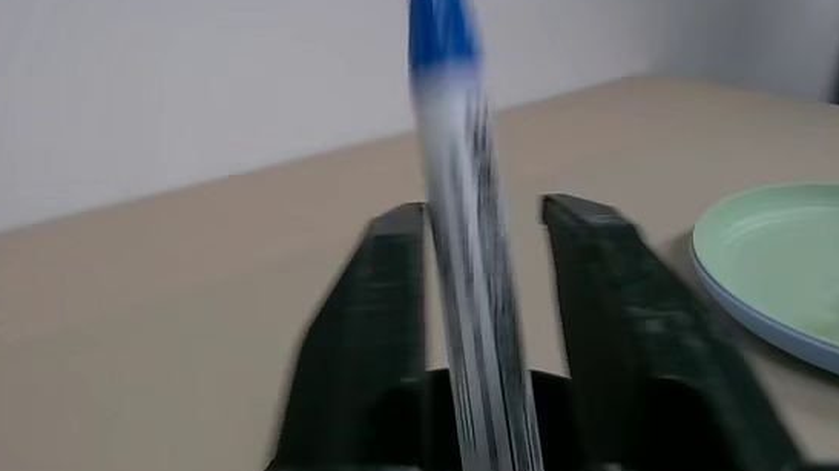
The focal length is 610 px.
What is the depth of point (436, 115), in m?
0.107
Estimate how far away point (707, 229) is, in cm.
39.6
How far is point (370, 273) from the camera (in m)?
0.083
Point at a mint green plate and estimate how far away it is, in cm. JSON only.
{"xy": [795, 258], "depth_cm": 37.5}
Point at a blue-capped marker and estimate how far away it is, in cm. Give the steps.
Position in the image: (491, 379)
Edge pixels: (429, 204), (498, 195)
Size in pixels = √((498 − 429)² + (204 − 195)²) = 70 px
Real size ≈ 1.2 cm
Depth = focal length × real size / size in pixels = 610 × 1.2 / 70 = 10.5 cm
